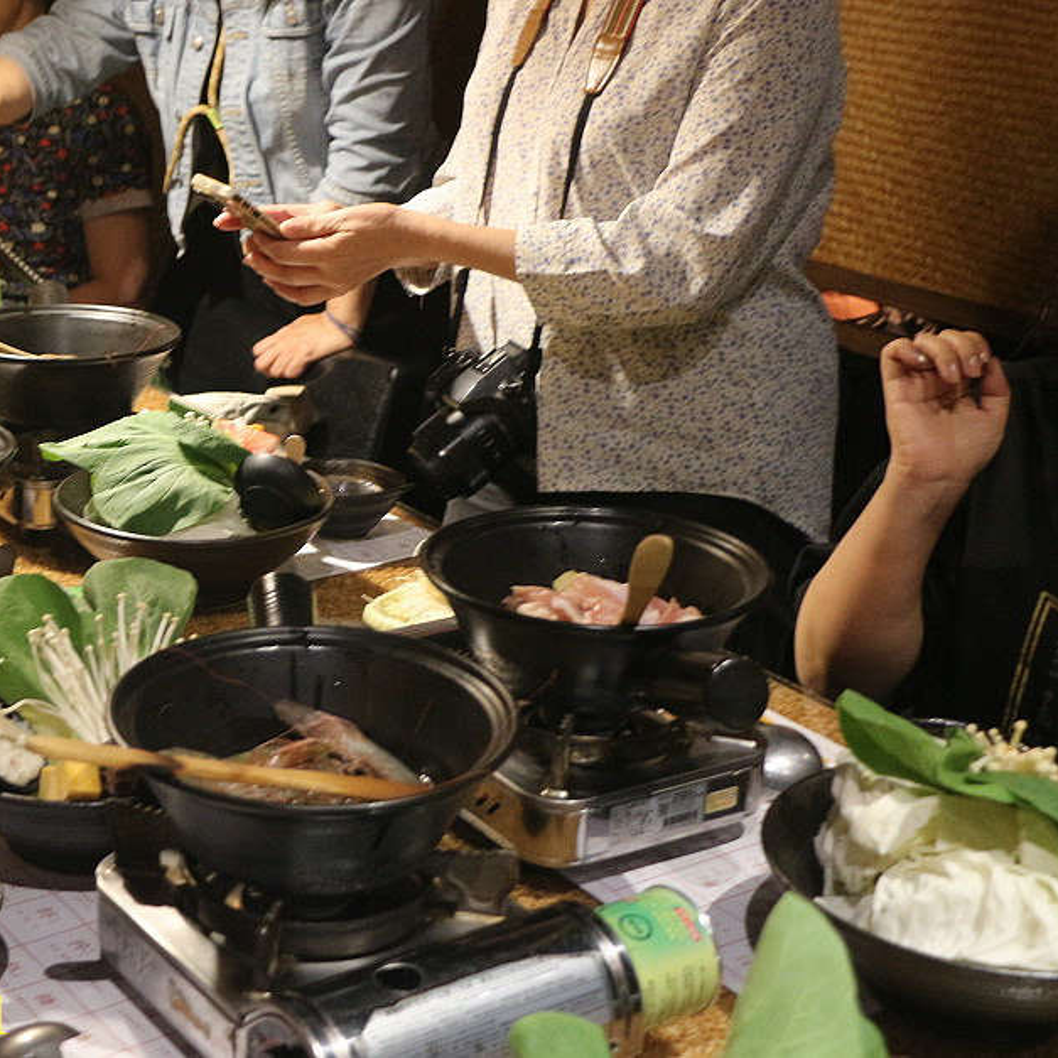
What's the depth of the cast iron pot located at [338, 684] in this frame? Measure in cm. Round it.
120 centimeters
Which has more distance from the camera: the black camera or the green leafy vegetable located at [75, 638]?
The black camera
How far is the spot at [620, 480] from where the picture was taken? Measure in cm. Round it.
188 centimeters
How far from the camera would you say the spot at [692, 822] is? Measure in cm. Round it.
125 centimeters
Estimate the camera's range to the spot at [302, 728]. Measure in cm. Round it.
119 centimeters
Looking at this photo, what's the depth of the spot at [14, 395]? Measure in cm. Round it.
170 centimeters
